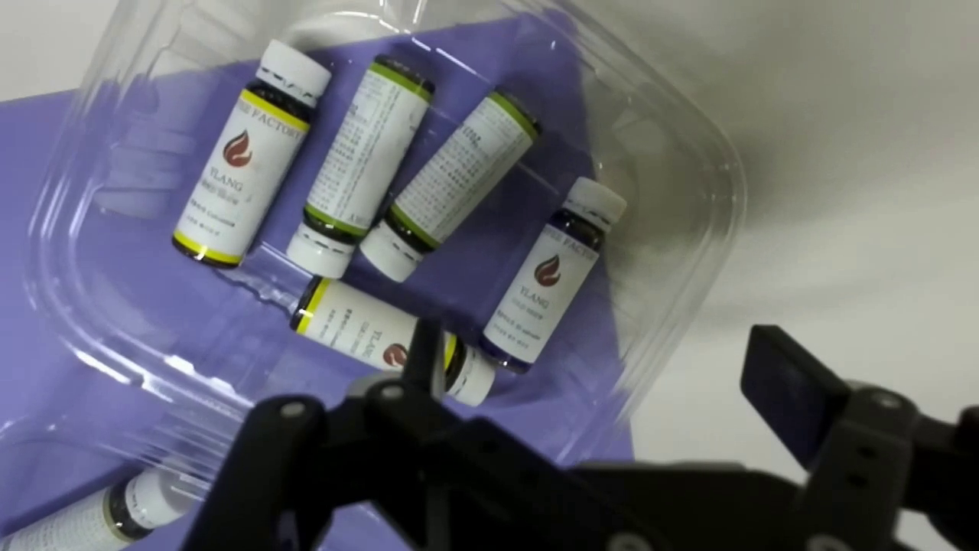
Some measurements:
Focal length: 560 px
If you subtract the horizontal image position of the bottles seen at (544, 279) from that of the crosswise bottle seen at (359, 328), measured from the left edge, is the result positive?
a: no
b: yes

a: no

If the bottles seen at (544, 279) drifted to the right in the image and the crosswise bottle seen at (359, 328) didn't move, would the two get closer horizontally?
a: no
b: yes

a: no

